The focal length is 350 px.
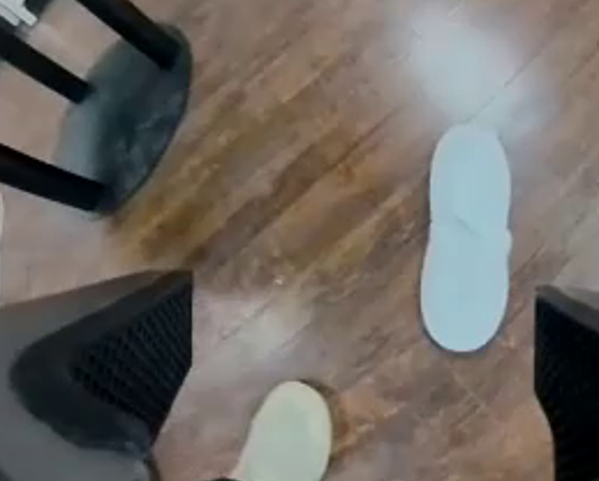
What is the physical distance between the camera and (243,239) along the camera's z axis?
0.642 meters

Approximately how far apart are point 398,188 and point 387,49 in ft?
0.883

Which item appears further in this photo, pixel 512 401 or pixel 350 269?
pixel 350 269

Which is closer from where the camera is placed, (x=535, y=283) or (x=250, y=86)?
(x=535, y=283)

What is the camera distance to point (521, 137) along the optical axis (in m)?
0.434

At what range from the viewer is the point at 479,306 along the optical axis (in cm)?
44.5

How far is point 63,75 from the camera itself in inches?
37.83

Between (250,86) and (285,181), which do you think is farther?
(250,86)

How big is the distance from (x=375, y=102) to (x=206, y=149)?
370mm

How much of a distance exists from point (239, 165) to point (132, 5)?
0.488 meters

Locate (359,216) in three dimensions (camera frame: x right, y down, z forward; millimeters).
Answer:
(92, -36, 544)

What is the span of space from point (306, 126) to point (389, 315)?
0.352 meters

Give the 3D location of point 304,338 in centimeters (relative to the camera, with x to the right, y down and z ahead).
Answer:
(0.5, 15.2, 56.5)

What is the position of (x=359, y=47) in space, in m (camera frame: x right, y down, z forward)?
(0.106, -0.360, 0.581)

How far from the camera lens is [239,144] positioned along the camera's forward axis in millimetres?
680

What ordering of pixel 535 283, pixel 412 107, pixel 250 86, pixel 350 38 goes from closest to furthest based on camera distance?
pixel 535 283 → pixel 412 107 → pixel 350 38 → pixel 250 86

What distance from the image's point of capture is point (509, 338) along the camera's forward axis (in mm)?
426

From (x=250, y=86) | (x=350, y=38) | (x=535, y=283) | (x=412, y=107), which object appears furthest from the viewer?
(x=250, y=86)

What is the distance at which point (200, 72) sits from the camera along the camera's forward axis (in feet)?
2.555

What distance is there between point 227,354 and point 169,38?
0.758 metres

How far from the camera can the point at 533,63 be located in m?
0.426

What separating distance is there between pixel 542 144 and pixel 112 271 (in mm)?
898

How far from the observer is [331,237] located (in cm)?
56.2
